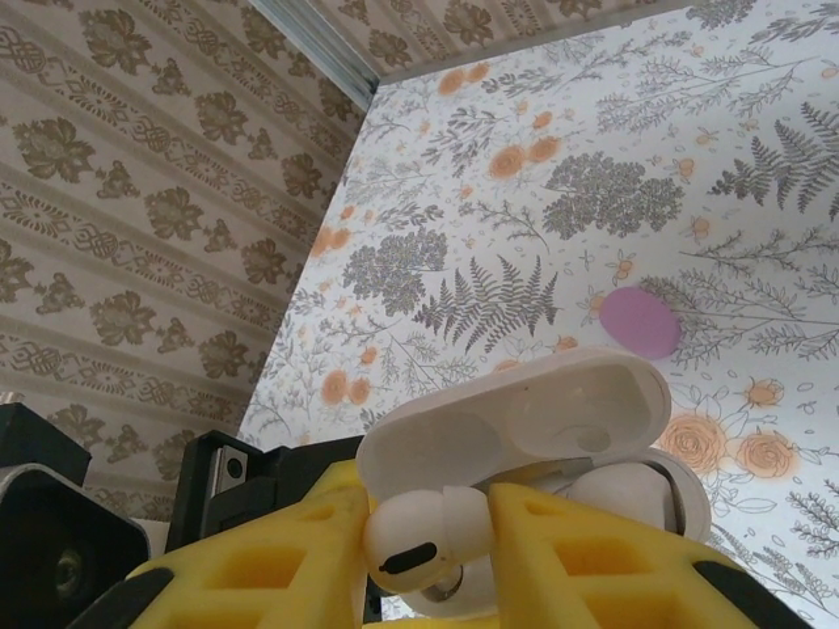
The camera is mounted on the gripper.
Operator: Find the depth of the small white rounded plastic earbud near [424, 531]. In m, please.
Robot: 0.083 metres
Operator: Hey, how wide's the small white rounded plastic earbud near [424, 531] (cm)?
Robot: 2.1 centimetres
